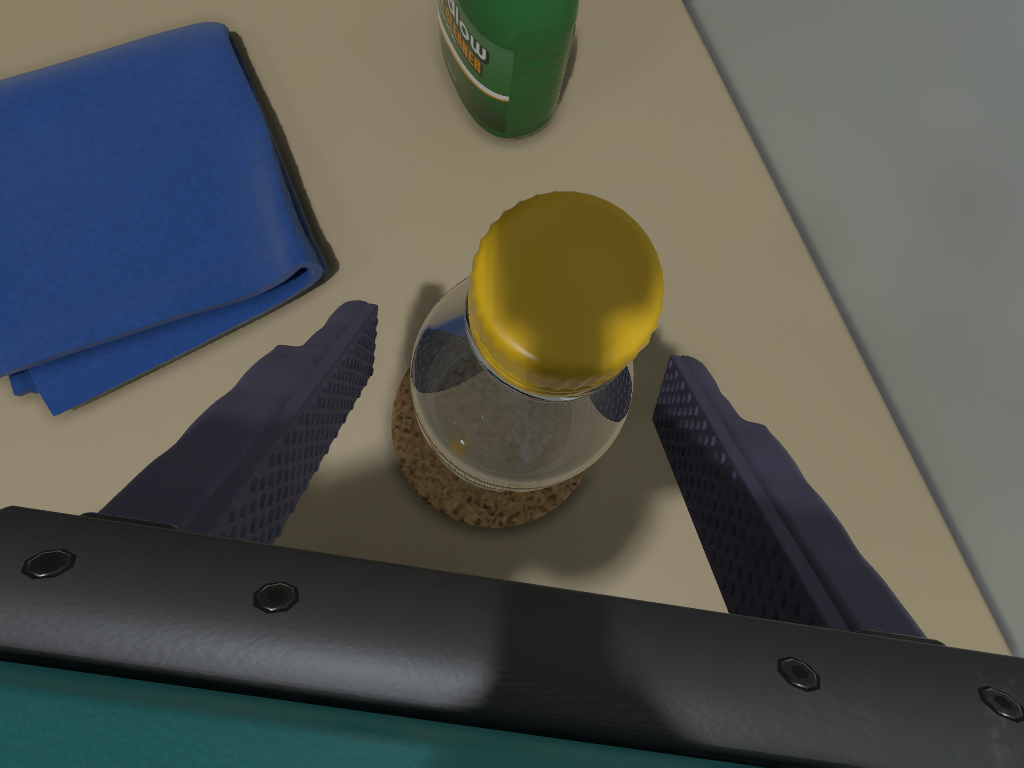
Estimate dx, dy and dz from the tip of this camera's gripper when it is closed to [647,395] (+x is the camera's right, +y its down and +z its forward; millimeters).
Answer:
(66, 12, 118)

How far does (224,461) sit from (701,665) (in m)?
0.08

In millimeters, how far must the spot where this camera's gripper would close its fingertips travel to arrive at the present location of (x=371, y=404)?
129

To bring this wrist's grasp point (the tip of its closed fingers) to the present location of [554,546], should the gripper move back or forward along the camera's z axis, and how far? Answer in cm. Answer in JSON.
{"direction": "forward", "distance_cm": 10.2}

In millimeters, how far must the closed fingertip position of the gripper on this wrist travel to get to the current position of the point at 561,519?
129

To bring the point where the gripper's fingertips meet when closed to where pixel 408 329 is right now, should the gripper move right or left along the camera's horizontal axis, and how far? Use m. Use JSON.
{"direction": "left", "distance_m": 0.054}

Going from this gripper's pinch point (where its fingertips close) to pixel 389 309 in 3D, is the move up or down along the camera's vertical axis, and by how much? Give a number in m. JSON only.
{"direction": "up", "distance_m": 0.031}

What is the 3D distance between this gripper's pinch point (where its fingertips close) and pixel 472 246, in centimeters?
14.1

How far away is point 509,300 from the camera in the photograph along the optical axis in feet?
0.32

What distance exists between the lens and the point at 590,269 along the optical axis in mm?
100

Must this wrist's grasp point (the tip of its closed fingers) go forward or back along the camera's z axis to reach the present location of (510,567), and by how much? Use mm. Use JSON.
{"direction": "forward", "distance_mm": 99}

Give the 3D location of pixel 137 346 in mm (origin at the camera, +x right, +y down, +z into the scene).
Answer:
(-172, -17, 296)

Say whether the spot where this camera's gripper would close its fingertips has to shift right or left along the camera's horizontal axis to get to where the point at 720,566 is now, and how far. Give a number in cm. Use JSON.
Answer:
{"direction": "right", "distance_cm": 4.3}

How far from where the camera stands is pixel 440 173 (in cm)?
33.7

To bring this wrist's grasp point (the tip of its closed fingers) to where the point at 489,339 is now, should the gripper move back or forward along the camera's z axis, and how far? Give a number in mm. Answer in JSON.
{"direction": "back", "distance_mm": 107}

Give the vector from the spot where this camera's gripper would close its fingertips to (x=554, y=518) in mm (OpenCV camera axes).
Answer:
(18, 72, 104)

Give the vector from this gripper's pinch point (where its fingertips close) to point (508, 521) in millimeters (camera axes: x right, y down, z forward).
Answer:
(-4, 72, 97)

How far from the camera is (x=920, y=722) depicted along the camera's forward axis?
6.9 cm

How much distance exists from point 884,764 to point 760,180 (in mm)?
338

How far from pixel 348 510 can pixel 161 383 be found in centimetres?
10.9
